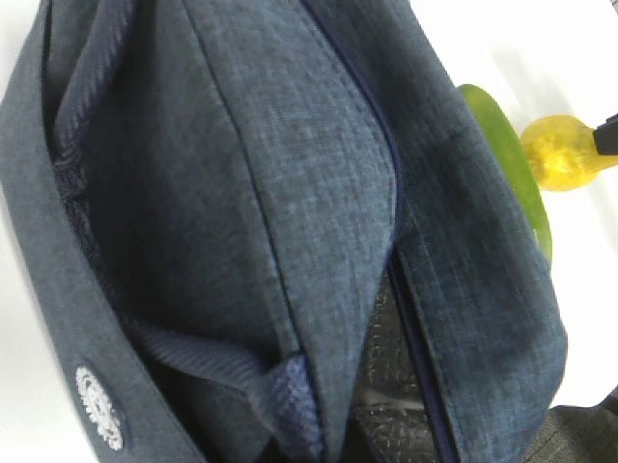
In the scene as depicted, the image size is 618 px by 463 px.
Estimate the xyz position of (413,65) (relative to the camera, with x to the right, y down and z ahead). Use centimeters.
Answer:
(3.1, -4.5, 14.3)

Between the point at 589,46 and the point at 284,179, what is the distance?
0.597 metres

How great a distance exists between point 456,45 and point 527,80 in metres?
0.093

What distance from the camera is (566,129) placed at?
359 millimetres

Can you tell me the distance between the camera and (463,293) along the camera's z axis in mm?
139

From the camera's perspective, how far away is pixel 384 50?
0.476ft

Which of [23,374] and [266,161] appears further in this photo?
[23,374]

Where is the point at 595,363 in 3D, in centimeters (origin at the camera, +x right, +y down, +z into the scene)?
(24.9, 12.8, 41.7)

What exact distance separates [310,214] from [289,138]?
19 millimetres

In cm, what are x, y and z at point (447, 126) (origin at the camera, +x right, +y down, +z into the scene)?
(4.1, -2.6, 14.0)

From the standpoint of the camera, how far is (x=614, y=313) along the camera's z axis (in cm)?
44.8

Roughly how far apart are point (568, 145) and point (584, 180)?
1.26 inches

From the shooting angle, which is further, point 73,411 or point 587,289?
point 587,289

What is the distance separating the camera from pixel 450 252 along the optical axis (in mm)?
142

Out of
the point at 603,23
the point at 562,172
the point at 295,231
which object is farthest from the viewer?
the point at 603,23

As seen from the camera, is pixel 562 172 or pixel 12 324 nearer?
pixel 12 324

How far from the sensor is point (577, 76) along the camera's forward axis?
532 mm

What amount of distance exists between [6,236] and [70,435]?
10.5 centimetres

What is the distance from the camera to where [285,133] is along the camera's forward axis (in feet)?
0.367

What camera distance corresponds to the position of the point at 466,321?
13.7 centimetres

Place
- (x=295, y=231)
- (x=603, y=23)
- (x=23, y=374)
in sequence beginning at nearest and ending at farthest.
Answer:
(x=295, y=231)
(x=23, y=374)
(x=603, y=23)

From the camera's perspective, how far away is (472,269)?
0.139 m

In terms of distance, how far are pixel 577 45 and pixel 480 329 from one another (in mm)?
542
